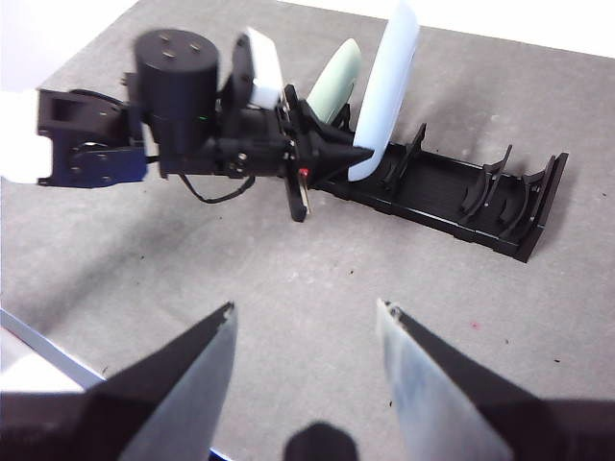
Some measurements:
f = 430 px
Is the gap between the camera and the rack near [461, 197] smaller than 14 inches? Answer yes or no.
no
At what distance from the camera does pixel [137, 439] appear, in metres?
about 0.069 metres
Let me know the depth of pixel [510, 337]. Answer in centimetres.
about 49.0 centimetres
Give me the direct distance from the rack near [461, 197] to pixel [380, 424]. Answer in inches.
about 12.3 inches
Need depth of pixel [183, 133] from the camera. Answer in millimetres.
about 358 millimetres
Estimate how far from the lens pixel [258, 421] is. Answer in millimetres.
about 479 millimetres
